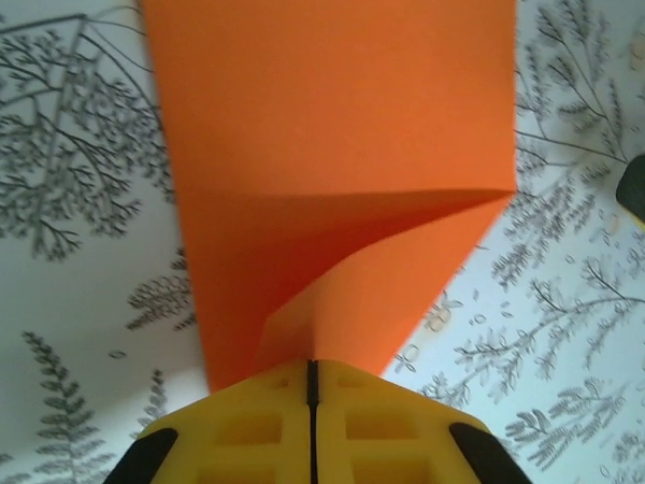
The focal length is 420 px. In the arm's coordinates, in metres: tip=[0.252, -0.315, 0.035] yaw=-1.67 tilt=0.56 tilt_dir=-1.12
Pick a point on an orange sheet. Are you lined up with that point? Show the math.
Orange sheet: at (333, 129)
Spot straight below the gripper: (283, 351)
Offset right in the picture ≈ 0.016 m
Offset up in the picture ≈ 0.056 m
Picture right, in the arm's axes = (cos(yaw), sin(yaw)) = (cos(-1.67), sin(-1.67)) = (-0.099, -0.995)
Picture up, in the arm's axes = (-sin(yaw), cos(yaw)) = (0.995, -0.099)
Move = offset right · picture right + offset up · picture up = 0.016 · (-0.099, -0.995) + 0.056 · (0.995, -0.099) = (0.054, -0.021) m
New position = tip + move = (0.252, -0.315) + (0.054, -0.021) = (0.306, -0.336) m
Length of the move = √(0.054² + (-0.021)²) = 0.058 m
Lined up (within 0.02 m)? 0.058 ≥ 0.02, so no
